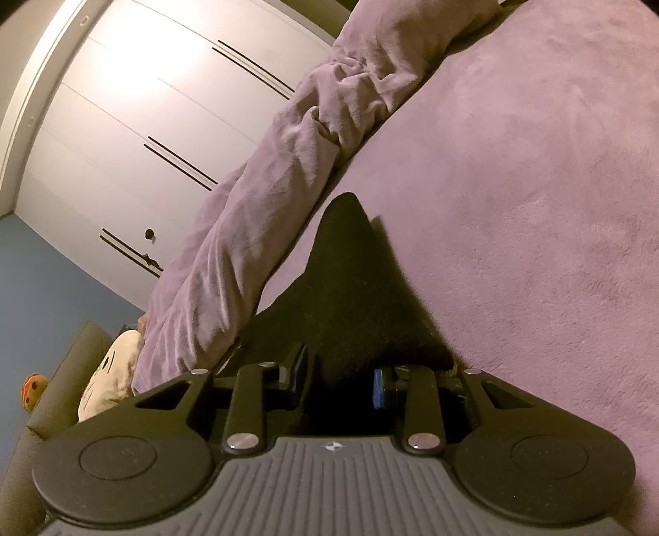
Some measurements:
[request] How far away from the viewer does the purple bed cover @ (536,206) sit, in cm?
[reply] 14.1 cm
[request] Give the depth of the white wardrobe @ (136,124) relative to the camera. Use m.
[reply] 1.577 m
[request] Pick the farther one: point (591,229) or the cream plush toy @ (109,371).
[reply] the cream plush toy @ (109,371)
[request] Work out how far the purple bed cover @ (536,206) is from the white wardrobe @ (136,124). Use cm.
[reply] 227.4 cm
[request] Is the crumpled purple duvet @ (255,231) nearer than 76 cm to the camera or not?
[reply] yes
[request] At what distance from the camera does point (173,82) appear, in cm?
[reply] 150.9 cm
